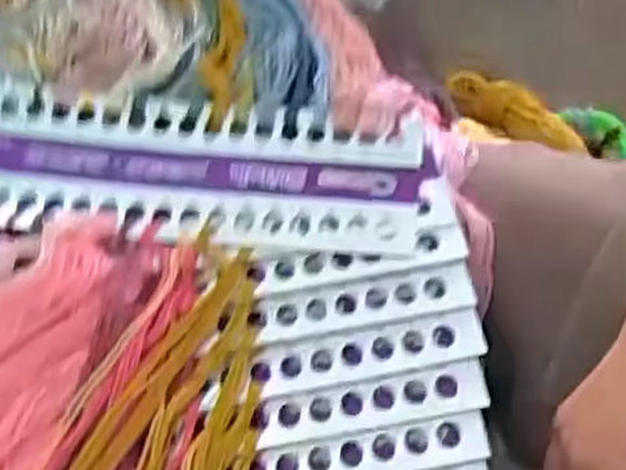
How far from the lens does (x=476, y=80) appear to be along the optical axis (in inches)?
43.92

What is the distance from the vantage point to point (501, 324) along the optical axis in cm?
57.2

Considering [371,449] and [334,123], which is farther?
[334,123]

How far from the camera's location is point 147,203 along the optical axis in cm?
40.0

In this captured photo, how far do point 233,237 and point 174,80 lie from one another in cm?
10.7

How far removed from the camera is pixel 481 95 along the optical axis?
1.106 m

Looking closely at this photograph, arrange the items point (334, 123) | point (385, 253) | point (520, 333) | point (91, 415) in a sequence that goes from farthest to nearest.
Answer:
1. point (520, 333)
2. point (334, 123)
3. point (385, 253)
4. point (91, 415)

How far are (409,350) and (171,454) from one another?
0.109 metres

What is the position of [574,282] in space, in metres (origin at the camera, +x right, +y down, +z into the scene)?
(0.177, 0.032, 0.551)

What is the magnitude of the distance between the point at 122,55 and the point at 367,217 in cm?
15.7

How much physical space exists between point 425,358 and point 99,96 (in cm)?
22.4

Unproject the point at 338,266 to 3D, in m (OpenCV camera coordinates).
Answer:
(0.012, 0.014, 0.376)

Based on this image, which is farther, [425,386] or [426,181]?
[426,181]

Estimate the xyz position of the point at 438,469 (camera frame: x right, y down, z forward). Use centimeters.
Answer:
(5.0, 9.3, 32.9)

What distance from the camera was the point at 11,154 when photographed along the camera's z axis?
417mm

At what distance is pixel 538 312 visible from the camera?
56.3 centimetres

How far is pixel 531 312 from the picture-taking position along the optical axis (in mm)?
564

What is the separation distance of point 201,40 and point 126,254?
0.141 m

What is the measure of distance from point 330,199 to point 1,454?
0.588 ft

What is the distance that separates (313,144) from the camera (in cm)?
41.2

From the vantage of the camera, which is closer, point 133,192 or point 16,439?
point 16,439

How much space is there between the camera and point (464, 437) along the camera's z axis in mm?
331

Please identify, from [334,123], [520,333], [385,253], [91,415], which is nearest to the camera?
[91,415]
